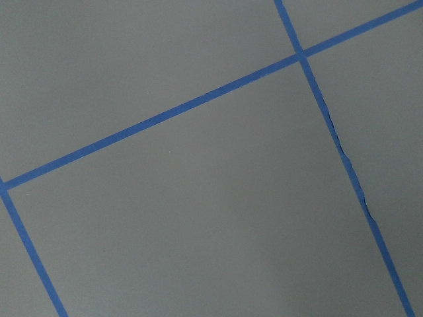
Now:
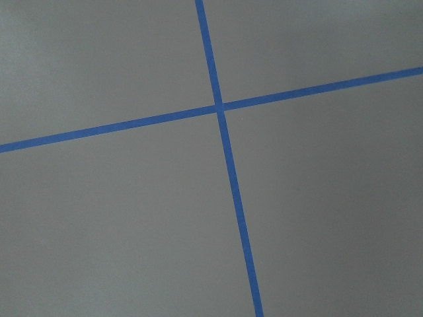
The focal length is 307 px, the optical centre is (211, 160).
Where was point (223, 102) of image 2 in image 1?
[4, 181]
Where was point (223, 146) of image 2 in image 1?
[17, 226]
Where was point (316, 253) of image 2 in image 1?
[139, 307]
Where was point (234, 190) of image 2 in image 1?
[40, 266]
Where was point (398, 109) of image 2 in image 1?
[188, 144]
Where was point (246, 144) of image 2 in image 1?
[40, 217]
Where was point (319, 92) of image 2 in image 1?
[103, 146]
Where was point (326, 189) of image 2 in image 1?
[133, 242]
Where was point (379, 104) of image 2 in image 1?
[168, 144]
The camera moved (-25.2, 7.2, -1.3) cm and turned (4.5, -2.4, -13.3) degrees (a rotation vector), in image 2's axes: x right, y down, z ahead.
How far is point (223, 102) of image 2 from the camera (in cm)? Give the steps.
Same point in image 1: (4, 181)
Lens distortion: small
With the camera's turn undone = (4, 181) rotated by (-4.5, 2.4, 13.3) degrees = (20, 159)
Disparity in x = 20 − 223 = -203 px
Pixels from centre = 20 − 211 = -191 px
Depth = (focal length × move right − pixels from centre × move ahead) ÷ disparity = (307 × (-25.2) − (-191) × (-1.3)) ÷ (-203) = (-7736.4 − 248.3) ÷ (-203) = -7984.7 ÷ (-203) = 39.3 cm
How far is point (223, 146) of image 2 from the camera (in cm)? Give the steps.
Same point in image 1: (17, 226)
Lens distortion: small
With the camera's turn undone = (17, 226) rotated by (-4.5, 2.4, 13.3) degrees = (19, 205)
Disparity in x = 19 − 223 = -204 px
Pixels from centre = 19 − 211 = -192 px
Depth = (focal length × move right − pixels from centre × move ahead) ÷ disparity = (307 × (-25.2) − (-192) × (-1.3)) ÷ (-204) = (-7736.4 − 249.6) ÷ (-204) = -7986 ÷ (-204) = 39.1 cm
